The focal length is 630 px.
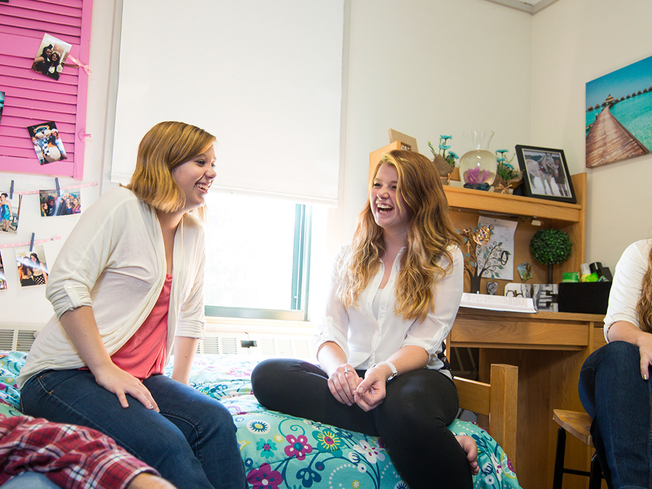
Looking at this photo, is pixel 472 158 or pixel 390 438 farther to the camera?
pixel 472 158

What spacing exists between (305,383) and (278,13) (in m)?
1.91

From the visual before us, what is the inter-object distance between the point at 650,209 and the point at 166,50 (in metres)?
2.12

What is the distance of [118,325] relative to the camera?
133cm

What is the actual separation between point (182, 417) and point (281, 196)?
5.36ft

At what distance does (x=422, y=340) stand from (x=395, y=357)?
107 millimetres

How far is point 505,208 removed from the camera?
2.80m

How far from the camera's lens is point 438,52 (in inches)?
128

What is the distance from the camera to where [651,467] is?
1.42m

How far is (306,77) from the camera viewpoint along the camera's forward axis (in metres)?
2.86

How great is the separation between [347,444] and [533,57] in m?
2.79

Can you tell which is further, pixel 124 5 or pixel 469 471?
pixel 124 5

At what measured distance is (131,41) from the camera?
99.2 inches

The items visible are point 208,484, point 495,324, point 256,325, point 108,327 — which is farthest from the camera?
point 256,325

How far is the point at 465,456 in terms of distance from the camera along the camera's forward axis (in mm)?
1335

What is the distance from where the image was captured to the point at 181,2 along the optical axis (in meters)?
2.62

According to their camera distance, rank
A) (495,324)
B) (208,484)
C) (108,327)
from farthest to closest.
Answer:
(495,324) > (108,327) > (208,484)

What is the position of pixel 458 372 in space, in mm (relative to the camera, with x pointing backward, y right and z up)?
(-2863, 580, -567)

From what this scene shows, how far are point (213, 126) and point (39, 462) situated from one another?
6.74ft

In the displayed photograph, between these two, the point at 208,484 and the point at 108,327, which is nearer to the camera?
the point at 208,484

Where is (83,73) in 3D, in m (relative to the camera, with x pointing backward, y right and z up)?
(-2.46, -0.98, 0.69)

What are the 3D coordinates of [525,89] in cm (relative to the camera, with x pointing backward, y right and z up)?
(-349, 106, 83)

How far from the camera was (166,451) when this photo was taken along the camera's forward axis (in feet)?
3.49
